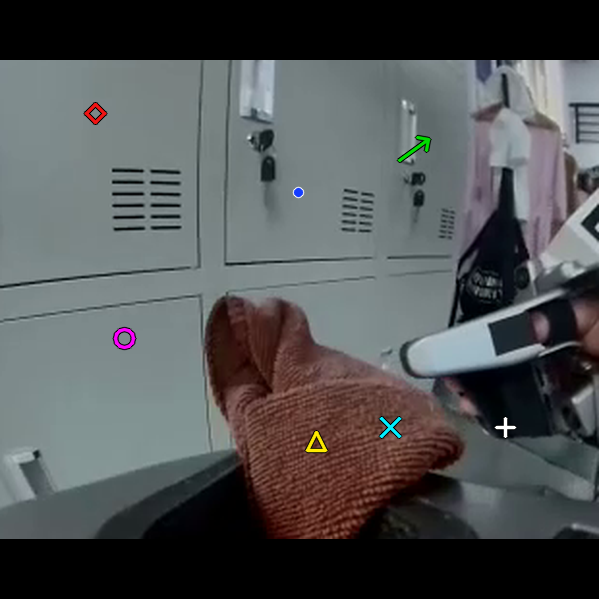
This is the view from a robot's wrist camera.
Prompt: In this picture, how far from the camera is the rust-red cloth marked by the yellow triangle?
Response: About 8.2 centimetres.

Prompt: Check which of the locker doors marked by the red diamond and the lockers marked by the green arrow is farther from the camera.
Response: The lockers.

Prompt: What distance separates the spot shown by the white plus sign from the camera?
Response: About 16.1 centimetres.

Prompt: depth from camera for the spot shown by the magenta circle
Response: About 25.4 centimetres.

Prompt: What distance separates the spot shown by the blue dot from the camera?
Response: About 34.6 centimetres.

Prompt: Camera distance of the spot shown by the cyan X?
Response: About 8.2 centimetres.

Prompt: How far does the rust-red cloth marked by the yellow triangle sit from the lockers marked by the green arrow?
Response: About 58.5 centimetres.

